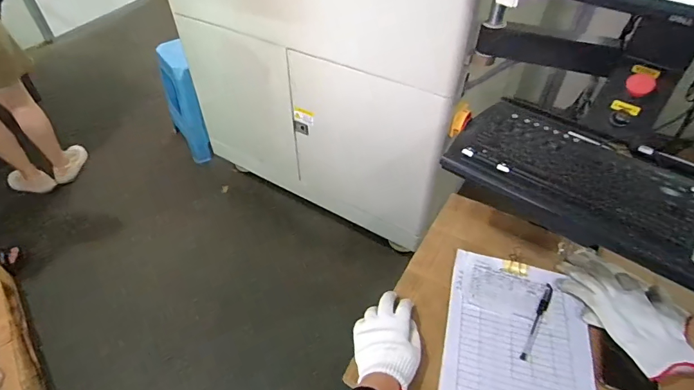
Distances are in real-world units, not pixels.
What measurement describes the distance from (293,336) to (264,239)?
393mm

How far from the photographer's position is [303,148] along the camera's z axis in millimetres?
1331

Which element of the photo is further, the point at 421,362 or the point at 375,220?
the point at 375,220

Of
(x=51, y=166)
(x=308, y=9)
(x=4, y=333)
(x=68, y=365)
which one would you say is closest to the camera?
(x=308, y=9)

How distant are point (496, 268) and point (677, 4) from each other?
1.525 feet

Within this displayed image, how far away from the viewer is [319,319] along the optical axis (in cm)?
154.2

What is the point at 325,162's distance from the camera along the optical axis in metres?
1.330

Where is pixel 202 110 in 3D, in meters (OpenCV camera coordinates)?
(-0.571, -0.336, 1.555)

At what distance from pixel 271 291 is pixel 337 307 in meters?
0.270

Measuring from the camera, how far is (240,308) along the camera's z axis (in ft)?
5.101

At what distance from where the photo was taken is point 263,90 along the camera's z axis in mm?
1263

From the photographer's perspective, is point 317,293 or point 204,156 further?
point 204,156

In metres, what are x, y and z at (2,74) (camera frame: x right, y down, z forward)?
(-1.320, -0.463, 1.477)

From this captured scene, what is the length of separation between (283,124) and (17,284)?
110.7cm

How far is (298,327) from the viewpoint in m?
1.543

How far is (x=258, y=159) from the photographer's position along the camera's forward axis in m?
1.530

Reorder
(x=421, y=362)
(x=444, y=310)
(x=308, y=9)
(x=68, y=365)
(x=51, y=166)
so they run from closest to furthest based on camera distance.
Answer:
(x=421, y=362) → (x=444, y=310) → (x=308, y=9) → (x=68, y=365) → (x=51, y=166)

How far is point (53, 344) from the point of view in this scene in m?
1.318

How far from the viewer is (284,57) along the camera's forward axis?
112.4 centimetres

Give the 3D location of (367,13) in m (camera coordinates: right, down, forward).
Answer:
(0.046, -0.420, 0.921)

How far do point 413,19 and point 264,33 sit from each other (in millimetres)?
457

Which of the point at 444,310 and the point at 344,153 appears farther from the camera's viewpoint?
the point at 344,153

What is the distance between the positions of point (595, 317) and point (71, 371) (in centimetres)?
153.0
